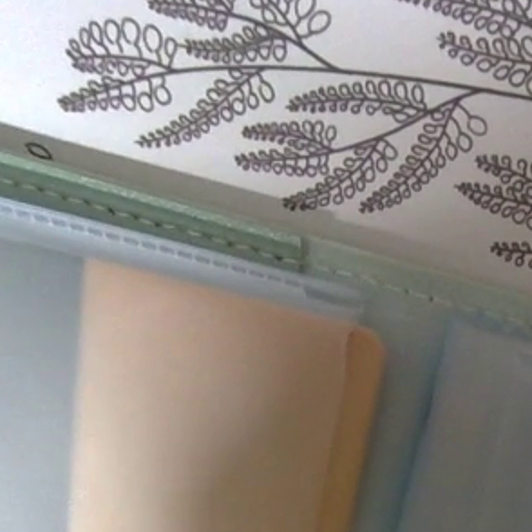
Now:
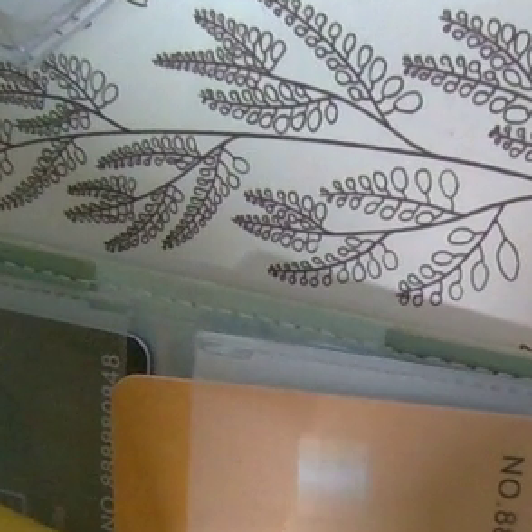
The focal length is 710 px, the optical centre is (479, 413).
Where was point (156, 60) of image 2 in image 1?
out of view
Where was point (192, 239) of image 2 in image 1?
[400, 204]
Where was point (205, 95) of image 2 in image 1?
[445, 38]
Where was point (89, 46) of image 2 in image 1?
out of view
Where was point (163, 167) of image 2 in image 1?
[376, 117]
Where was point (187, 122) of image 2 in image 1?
[416, 67]
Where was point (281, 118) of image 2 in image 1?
out of view
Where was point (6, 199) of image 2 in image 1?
[155, 135]
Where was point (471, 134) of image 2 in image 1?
out of view
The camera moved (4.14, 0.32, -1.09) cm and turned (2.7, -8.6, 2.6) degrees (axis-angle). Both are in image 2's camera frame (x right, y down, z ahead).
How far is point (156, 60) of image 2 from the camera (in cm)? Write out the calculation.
In image 1: out of view, so can't triangulate
Depth by eye ~ 9.0 cm
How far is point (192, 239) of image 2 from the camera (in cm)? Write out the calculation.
In image 1: (400, 204)
Lens distortion: small
Corrected for the turn = (400, 204) rotated by (-2.7, 8.6, -2.6) degrees = (499, 242)
Parallax in x = 499 - 192 = 307 px
Pixels from centre = 499 - 479 = 20 px
Depth = (focal length * move right - pixels from centre * move ahead) / parallax = (710 * 4.14 - 20 * (-1.09)) / 307 = (2939.4 - (-21.8)) / 307 = 2961.2 / 307 = 9.6 cm
